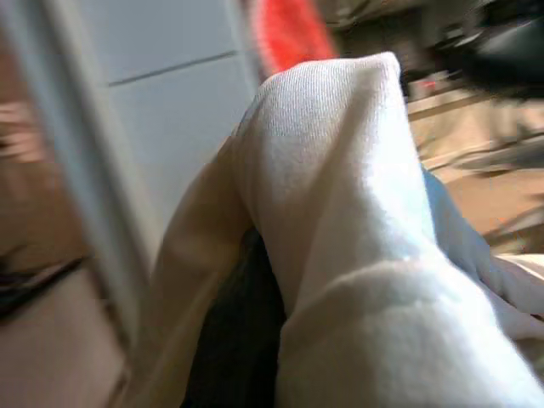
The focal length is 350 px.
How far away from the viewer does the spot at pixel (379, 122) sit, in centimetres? Somewhere near 6.7 cm.
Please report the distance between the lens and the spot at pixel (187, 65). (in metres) Roughly 0.334 m.
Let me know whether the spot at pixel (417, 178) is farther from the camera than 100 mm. no
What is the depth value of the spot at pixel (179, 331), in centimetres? Roughly 8.7 cm.
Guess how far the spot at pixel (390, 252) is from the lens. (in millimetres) The depth is 62 mm.
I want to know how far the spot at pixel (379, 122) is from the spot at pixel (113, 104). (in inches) 12.9 in or so.
